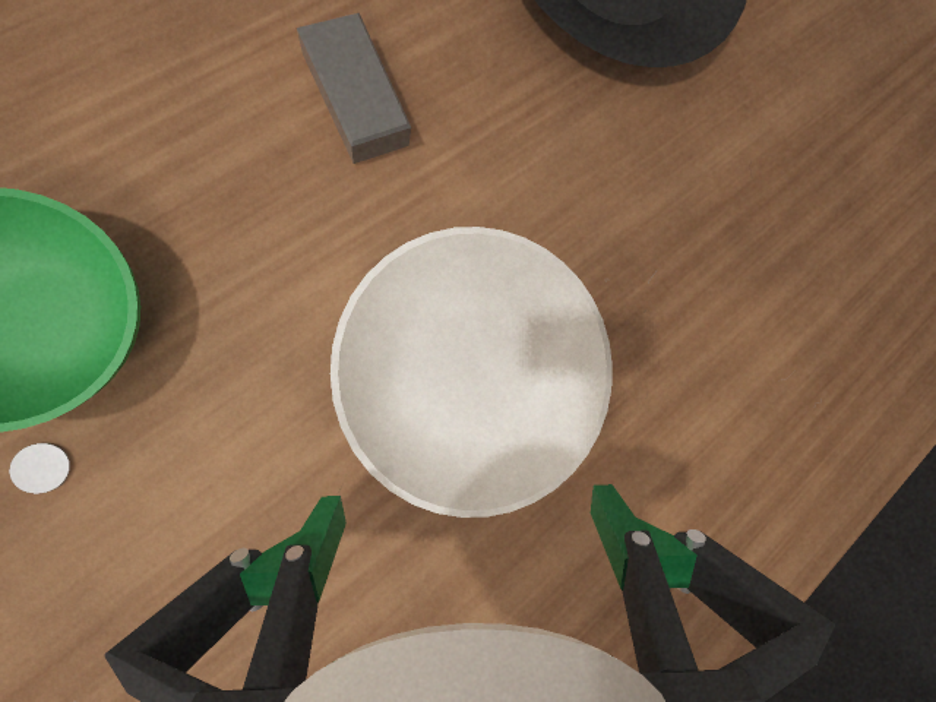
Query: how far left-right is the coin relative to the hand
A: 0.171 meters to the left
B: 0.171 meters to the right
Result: A
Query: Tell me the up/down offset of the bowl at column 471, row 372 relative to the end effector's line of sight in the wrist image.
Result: 0.013 meters up
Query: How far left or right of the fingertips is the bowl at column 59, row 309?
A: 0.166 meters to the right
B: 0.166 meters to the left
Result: B
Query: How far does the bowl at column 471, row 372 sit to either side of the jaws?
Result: 0.003 meters to the right
